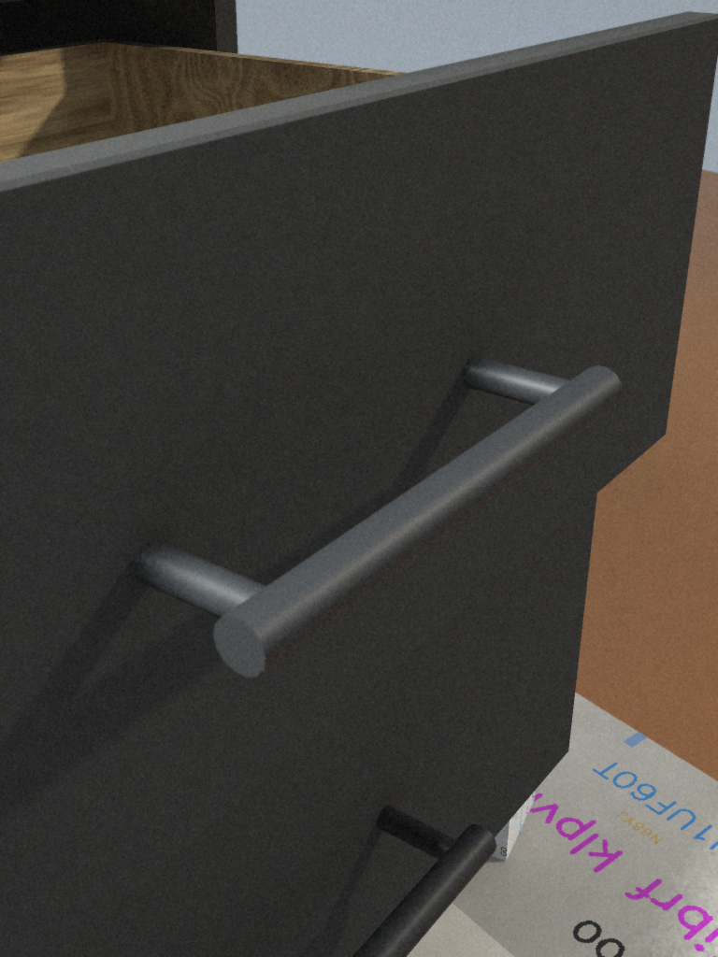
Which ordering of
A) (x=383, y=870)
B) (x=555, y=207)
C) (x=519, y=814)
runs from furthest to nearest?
(x=519, y=814) > (x=383, y=870) > (x=555, y=207)

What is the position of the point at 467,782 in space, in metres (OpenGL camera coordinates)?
(0.039, -0.110, -0.422)

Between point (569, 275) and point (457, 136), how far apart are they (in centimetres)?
7.7

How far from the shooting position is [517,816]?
0.684 meters

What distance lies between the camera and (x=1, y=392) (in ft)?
0.559

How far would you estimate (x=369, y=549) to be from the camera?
203 mm

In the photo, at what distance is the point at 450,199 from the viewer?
0.256 m

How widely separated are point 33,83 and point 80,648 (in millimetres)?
345

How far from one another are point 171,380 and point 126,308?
1.8 centimetres

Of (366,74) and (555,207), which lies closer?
(555,207)

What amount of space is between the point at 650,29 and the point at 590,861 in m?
0.503

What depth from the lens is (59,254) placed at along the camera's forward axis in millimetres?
172

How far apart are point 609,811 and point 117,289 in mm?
613

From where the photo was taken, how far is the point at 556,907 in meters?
0.650

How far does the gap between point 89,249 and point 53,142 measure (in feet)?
1.128

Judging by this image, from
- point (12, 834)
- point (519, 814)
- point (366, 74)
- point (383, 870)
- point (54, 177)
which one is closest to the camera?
point (54, 177)

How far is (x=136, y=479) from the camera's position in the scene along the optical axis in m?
0.199

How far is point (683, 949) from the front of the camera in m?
0.625

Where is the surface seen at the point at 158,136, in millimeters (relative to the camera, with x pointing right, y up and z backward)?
(-32, 55, -189)

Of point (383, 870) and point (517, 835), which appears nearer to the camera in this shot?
point (383, 870)

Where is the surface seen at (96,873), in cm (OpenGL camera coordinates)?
(-4.9, -7.4, -22.0)

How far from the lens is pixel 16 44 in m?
0.555

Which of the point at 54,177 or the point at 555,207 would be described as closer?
the point at 54,177
